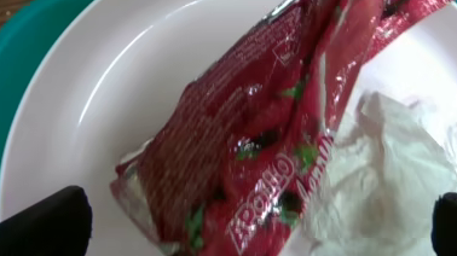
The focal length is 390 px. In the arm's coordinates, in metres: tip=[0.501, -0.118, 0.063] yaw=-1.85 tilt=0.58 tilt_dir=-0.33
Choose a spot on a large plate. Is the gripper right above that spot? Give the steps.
Large plate: at (145, 39)
Going straight down, the gripper lands at: (257, 193)
Gap right in the image ≈ -0.043 m
Gap up in the image ≈ 0.051 m
Image right, in the arm's axes = (cos(yaw), sin(yaw)) = (cos(-1.85), sin(-1.85)) = (-0.276, -0.961)
Image up, in the arm's axes = (-sin(yaw), cos(yaw)) = (0.961, -0.276)
Move = gap right × image right + gap up × image up = -0.043 × (-0.276, -0.961) + 0.051 × (0.961, -0.276) = (0.061, 0.027) m
Target = tip + move = (0.501, -0.118) + (0.061, 0.027) = (0.562, -0.091) m
Length of the move = √(0.061² + 0.027²) = 0.067 m
Lined up (within 0.02 m)? 0.067 ≥ 0.02, so no
